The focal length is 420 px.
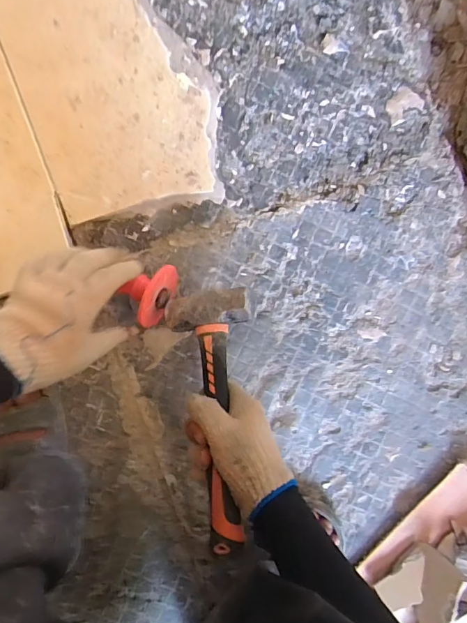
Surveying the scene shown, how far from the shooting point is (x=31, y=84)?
1.731 feet

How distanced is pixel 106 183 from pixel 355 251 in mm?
325

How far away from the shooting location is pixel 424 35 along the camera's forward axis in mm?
616

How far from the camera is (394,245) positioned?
0.55 m

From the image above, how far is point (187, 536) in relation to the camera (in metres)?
0.55

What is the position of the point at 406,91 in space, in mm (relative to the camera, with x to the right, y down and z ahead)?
(222, -282, 548)

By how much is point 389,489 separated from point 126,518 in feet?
1.16

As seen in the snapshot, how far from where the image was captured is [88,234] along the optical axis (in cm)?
53.7

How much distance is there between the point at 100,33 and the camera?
0.53 meters

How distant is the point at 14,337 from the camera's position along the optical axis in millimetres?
396

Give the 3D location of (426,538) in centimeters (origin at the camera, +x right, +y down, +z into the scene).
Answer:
(26.6, 31.3, 55.9)

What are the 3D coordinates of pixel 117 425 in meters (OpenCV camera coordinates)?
(-0.149, 0.147, 0.542)

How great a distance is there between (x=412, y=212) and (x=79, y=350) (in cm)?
44.4

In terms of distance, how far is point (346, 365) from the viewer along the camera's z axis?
55.6 cm

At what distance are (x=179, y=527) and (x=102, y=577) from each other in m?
0.12

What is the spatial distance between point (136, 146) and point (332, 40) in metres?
0.28

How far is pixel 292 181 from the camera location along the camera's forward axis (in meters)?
0.55

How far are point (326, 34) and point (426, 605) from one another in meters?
0.75
